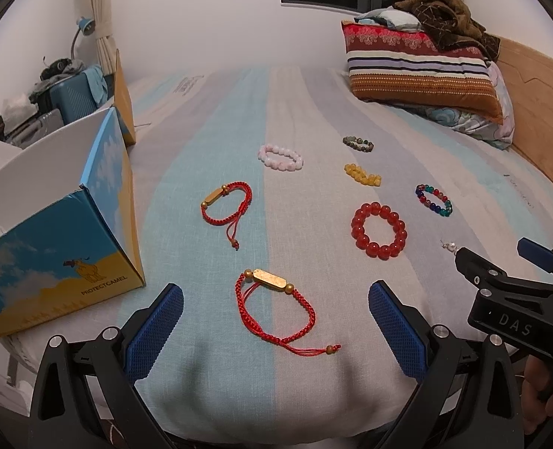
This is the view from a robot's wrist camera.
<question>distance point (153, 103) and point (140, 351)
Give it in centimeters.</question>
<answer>around 95.0 centimeters</answer>
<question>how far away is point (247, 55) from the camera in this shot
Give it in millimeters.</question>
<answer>around 973 millimeters</answer>
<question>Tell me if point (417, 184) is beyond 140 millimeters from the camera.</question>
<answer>yes</answer>
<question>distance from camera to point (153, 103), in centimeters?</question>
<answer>around 71.7 centimeters</answer>
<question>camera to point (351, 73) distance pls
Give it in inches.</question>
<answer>around 29.2 inches</answer>
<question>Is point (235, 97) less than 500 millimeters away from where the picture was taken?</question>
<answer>no</answer>
